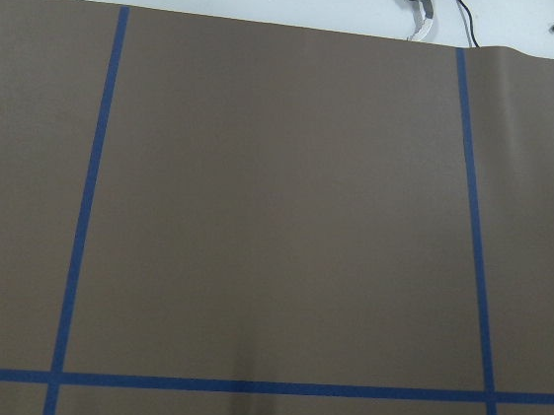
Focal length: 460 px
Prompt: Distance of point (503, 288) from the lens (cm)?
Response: About 47.1 centimetres.

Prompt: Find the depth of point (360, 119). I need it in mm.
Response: About 511 millimetres.

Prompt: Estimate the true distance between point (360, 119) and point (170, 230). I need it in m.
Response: About 0.239 metres.

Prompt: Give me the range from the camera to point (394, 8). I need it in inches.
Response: About 27.1 inches.

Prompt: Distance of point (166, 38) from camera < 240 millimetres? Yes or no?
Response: No.

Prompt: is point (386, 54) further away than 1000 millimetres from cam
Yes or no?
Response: No.

